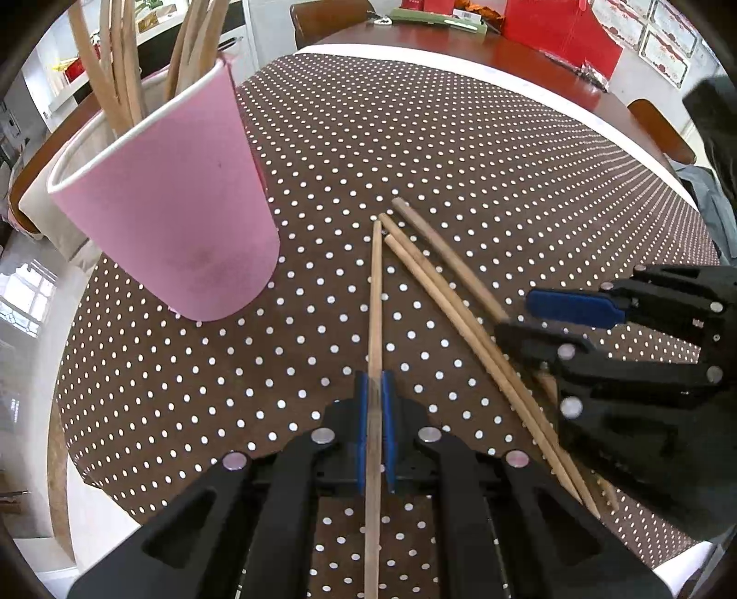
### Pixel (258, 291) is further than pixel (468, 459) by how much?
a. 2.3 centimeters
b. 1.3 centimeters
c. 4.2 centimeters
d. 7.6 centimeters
d

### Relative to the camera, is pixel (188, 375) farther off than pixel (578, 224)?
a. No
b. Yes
a

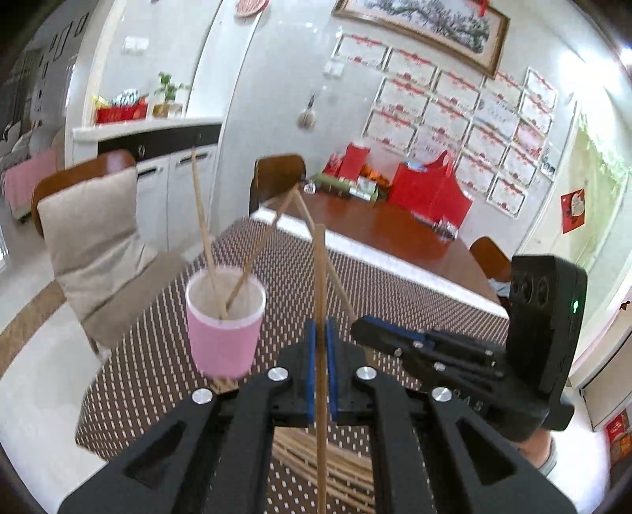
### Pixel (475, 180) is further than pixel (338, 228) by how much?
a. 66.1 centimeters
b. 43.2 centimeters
b

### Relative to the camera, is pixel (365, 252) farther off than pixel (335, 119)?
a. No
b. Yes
a

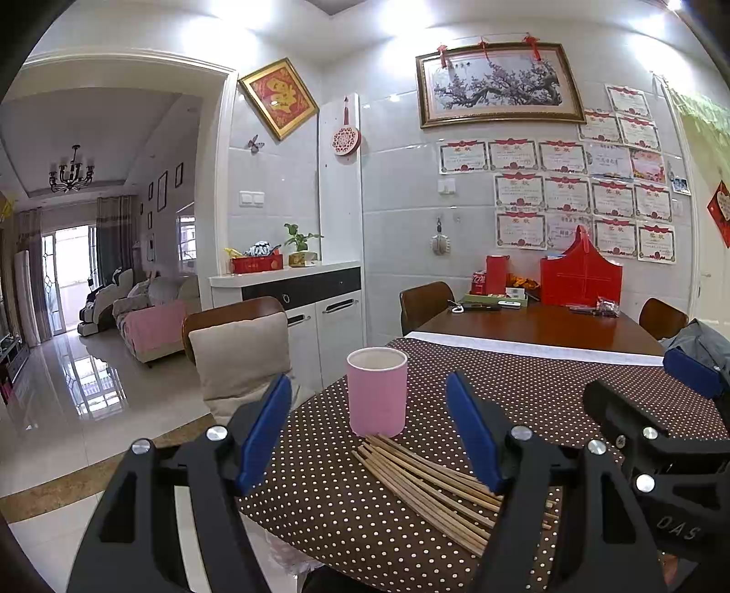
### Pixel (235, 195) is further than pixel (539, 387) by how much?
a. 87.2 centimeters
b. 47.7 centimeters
a

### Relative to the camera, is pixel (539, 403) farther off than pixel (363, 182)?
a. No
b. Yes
a

